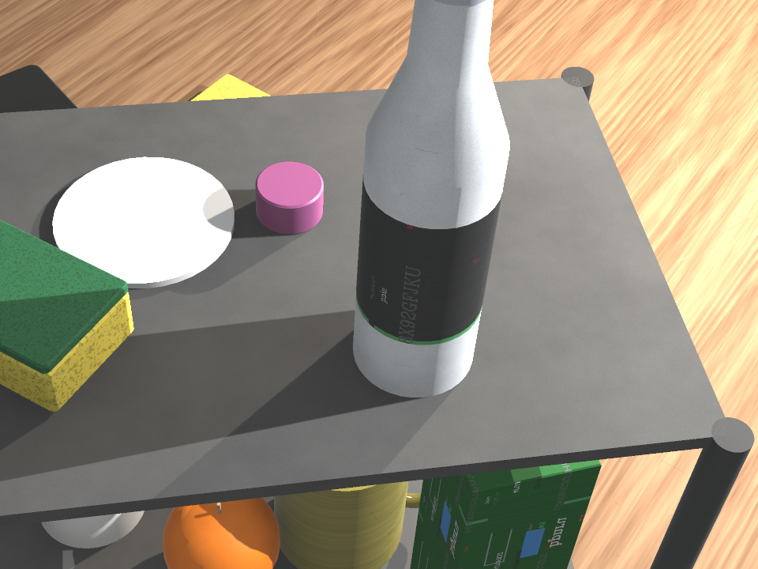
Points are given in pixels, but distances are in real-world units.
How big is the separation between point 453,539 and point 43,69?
2.422 feet

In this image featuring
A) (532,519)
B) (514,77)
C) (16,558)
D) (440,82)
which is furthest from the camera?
(514,77)

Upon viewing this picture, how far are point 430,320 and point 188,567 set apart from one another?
32.8 centimetres

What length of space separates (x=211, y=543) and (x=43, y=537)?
0.147 metres

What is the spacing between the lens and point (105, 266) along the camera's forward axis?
62.9 cm

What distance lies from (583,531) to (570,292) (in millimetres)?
313

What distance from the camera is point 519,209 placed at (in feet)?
2.231

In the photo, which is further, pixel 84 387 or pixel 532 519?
pixel 532 519

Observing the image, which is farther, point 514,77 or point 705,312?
point 514,77

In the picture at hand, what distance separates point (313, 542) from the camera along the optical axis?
813mm

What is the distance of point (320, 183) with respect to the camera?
0.654 m

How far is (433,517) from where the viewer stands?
0.729 meters

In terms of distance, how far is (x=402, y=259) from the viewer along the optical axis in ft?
1.706

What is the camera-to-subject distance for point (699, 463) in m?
0.601

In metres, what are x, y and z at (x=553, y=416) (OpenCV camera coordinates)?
(0.083, 0.063, 0.585)

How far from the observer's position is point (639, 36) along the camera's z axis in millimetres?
1307

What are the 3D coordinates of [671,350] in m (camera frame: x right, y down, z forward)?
(0.148, 0.033, 0.617)

